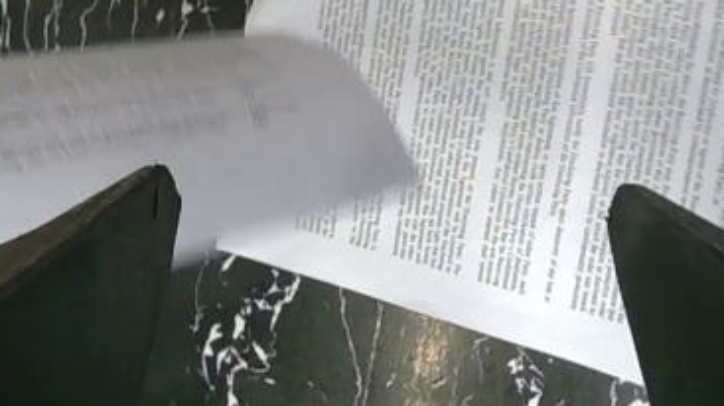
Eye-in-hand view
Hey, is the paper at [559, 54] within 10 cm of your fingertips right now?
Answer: no
